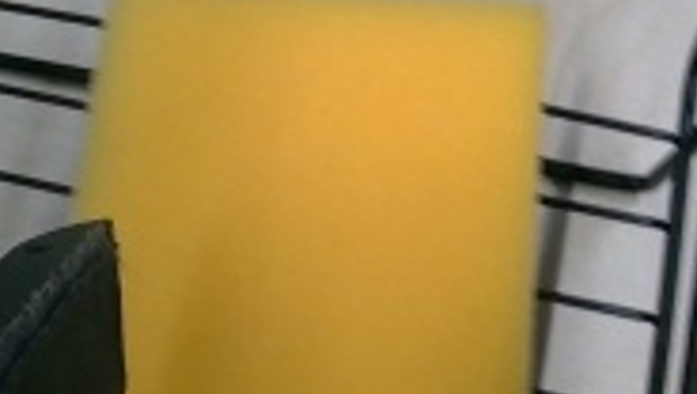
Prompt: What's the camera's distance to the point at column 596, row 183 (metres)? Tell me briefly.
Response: I'd say 0.188 metres.

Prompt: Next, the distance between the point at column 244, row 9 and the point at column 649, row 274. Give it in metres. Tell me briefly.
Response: Around 0.108 metres.

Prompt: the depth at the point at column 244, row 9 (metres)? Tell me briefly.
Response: Estimated at 0.134 metres.

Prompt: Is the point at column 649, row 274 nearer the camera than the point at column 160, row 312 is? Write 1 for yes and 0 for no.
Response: 0

